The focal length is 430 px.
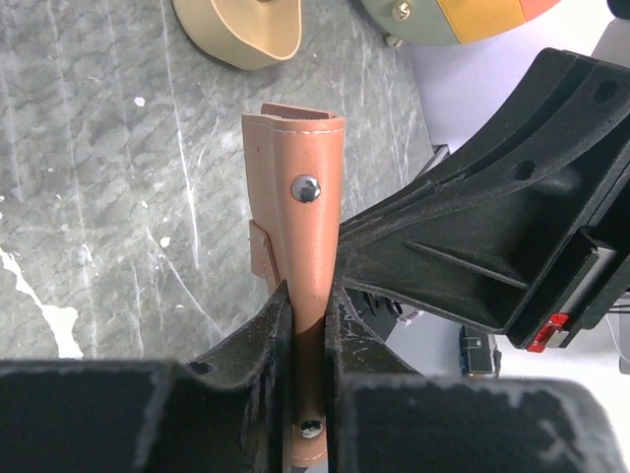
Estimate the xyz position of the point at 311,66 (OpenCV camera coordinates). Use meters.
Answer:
(-0.003, -0.177, 0.444)

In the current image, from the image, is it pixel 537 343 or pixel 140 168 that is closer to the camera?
pixel 537 343

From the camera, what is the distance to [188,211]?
314 millimetres

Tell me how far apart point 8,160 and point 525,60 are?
2.160 feet

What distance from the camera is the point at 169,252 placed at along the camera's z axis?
0.985 feet

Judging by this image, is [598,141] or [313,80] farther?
[313,80]

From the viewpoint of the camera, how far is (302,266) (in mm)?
111

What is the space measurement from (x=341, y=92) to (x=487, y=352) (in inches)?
21.12

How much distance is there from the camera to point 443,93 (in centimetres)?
70.9

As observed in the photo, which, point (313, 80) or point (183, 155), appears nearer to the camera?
point (183, 155)

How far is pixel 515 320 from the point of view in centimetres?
16.1

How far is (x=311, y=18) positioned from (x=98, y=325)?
1.191 feet

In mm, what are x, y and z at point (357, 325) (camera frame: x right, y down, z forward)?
(10, 22, 102)

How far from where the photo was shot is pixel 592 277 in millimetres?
143

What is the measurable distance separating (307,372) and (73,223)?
19.9 centimetres

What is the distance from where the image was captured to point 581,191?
0.14 meters

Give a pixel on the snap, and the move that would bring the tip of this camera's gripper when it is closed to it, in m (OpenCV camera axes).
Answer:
(305, 187), offset (-0.003, -0.030, -0.048)

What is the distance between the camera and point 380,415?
3.2cm
